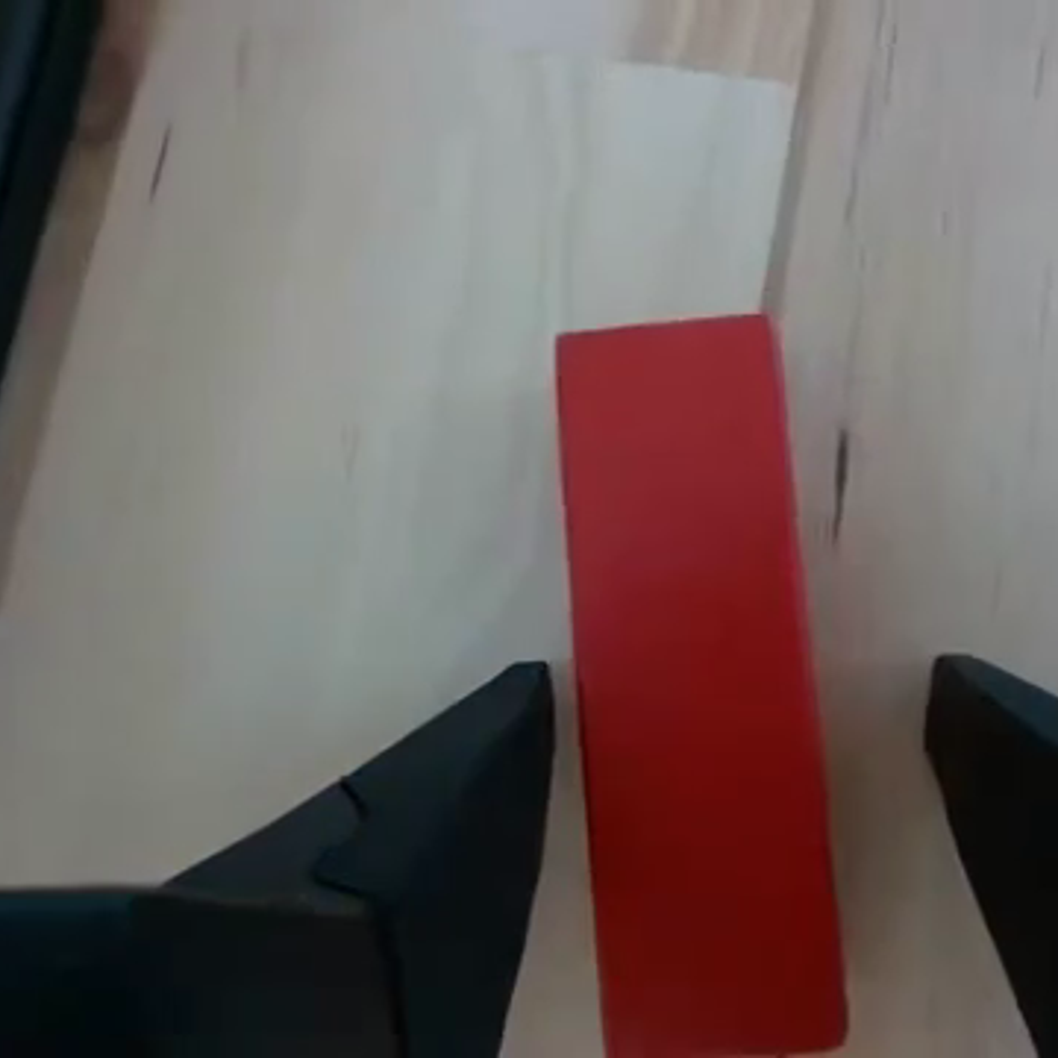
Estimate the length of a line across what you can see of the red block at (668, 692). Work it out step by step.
Actual size ≈ 2.2 cm
Edge pixels: (580, 700), (811, 681)
Size in pixels = sqrt((811 - 580)^2 + (700 - 681)^2) = 232 px
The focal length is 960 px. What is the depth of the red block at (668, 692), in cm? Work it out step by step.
Depth = focal length * actual size / size in pixels = 960 * 2.2 / 232 = 9.1 cm
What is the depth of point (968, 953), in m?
0.094
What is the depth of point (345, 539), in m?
0.106
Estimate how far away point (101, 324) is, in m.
0.111
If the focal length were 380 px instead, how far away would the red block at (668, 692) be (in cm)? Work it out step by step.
Depth = focal length * actual size / size in pixels = 380 * 2.2 / 232 = 3.6 cm
